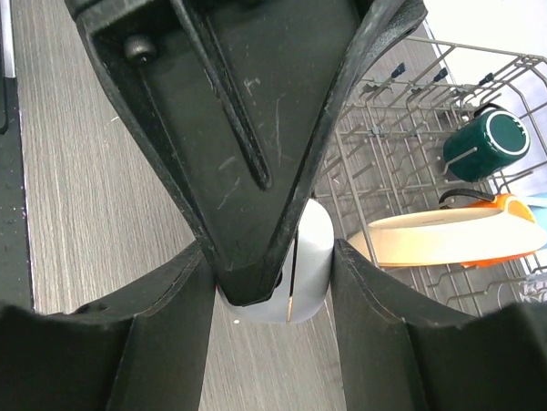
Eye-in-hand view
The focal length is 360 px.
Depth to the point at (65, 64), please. roughly 16.8 inches
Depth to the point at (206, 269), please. roughly 4.6 inches
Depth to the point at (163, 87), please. roughly 3.7 inches
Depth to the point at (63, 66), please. roughly 16.7 inches
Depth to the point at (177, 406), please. roughly 3.4 inches
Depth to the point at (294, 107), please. roughly 3.6 inches
